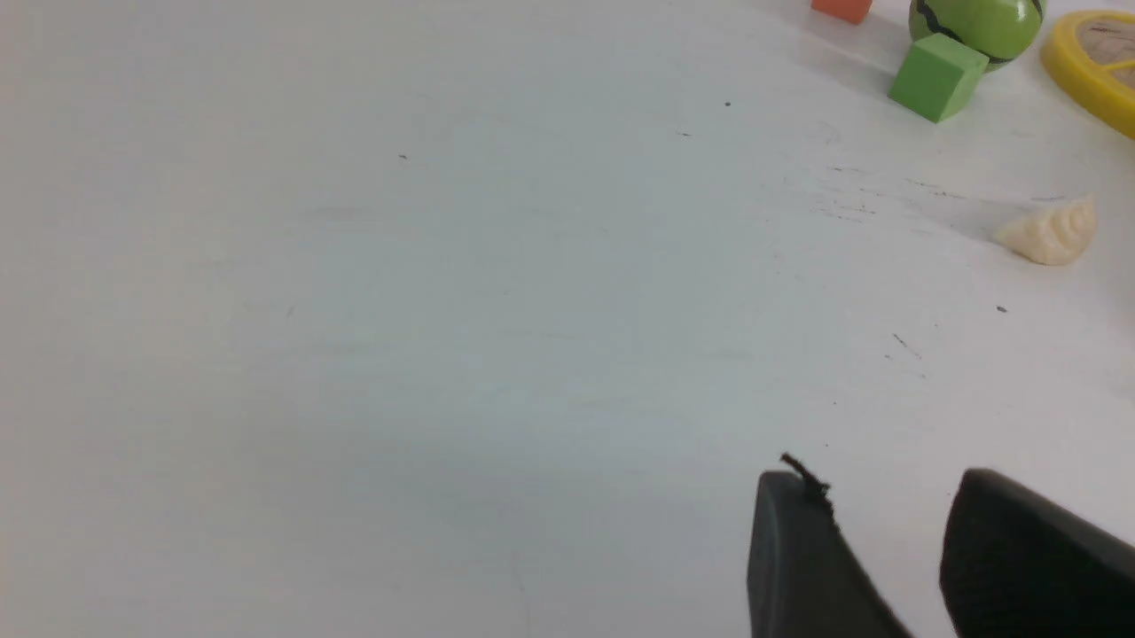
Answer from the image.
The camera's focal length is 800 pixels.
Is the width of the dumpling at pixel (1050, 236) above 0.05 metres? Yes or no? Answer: no
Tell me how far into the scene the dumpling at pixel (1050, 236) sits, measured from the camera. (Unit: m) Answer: Roughly 0.378 metres.
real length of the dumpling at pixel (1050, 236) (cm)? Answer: Estimated 4.0 centimetres.
